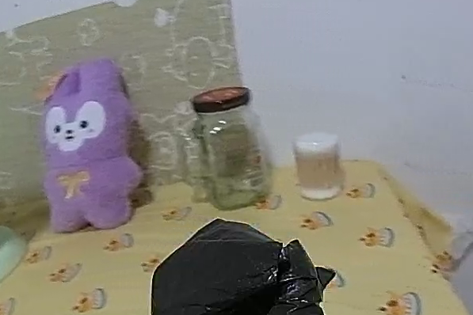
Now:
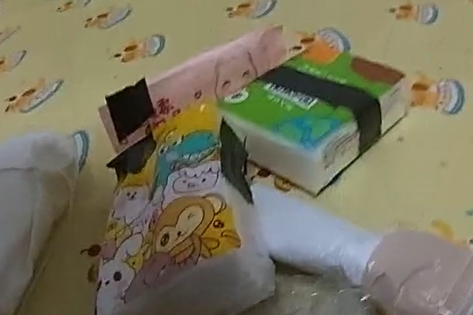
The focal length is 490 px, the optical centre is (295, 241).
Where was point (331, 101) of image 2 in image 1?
out of view
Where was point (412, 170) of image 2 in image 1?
out of view
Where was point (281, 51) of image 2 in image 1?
out of view
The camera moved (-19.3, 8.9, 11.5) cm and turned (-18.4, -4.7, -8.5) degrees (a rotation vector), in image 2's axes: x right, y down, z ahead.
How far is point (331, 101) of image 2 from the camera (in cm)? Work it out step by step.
In image 1: out of view, so can't triangulate
Estimated depth ≈ 18.9 cm
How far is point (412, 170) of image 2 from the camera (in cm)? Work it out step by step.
In image 1: out of view, so can't triangulate
Estimated depth ≈ 19.5 cm
